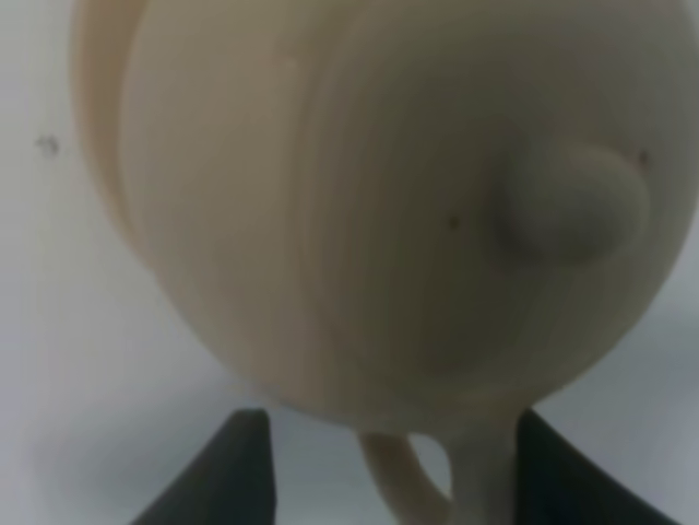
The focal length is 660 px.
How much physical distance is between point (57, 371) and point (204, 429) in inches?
1.45

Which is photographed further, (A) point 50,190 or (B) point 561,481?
(A) point 50,190

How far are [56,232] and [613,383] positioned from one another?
168 mm

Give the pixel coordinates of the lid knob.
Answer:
(573, 209)

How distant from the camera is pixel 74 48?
12.7cm

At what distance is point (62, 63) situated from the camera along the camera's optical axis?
126mm

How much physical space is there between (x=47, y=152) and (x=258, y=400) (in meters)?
0.075

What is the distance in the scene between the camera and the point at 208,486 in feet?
0.296

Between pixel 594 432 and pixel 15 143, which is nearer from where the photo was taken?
pixel 15 143

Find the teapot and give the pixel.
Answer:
[371,209]

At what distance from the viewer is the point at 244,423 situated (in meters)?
0.108

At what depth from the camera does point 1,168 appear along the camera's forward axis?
0.417 feet

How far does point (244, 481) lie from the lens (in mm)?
98

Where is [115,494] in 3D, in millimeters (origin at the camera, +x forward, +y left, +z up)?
(156, 55, -54)

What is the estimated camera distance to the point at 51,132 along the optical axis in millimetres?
129

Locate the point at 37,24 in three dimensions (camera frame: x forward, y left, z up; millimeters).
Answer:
(122, 57, 43)

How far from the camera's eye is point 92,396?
0.147 metres

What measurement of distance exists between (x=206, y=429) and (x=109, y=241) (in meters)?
0.052

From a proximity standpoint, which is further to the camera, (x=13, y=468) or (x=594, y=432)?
(x=594, y=432)
